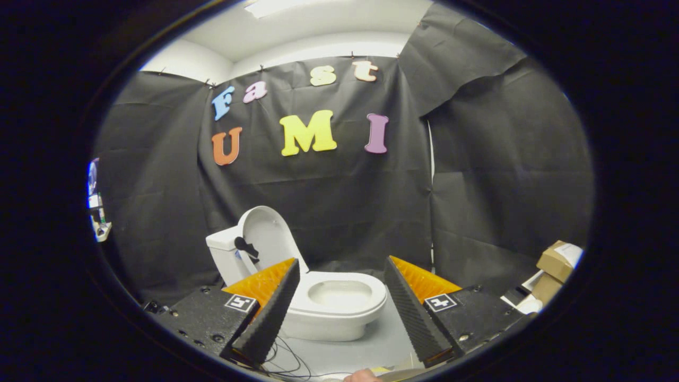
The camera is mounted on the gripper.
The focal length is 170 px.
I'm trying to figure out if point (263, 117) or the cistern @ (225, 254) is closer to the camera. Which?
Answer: the cistern @ (225, 254)
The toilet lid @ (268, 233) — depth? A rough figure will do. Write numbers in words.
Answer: sixty-eight centimetres
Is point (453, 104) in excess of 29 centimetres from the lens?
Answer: yes
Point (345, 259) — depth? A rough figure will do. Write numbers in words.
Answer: one hundred twenty-eight centimetres
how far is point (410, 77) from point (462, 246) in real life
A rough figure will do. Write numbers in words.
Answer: one hundred thirty-two centimetres
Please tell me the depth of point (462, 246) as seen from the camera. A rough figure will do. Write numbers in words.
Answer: seventy-five centimetres
